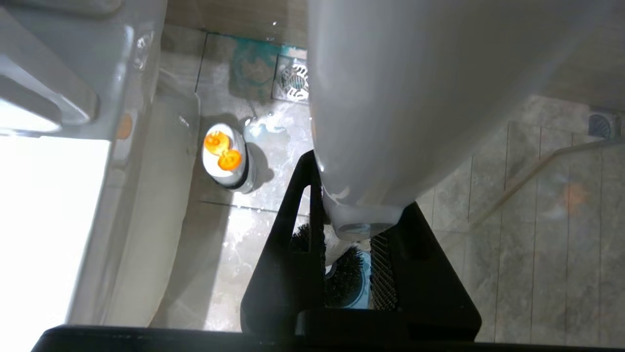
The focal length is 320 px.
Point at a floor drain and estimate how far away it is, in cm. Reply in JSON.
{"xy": [292, 80], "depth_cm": 69.4}
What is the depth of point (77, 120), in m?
0.22
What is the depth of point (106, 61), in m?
0.24
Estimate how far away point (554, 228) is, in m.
0.70
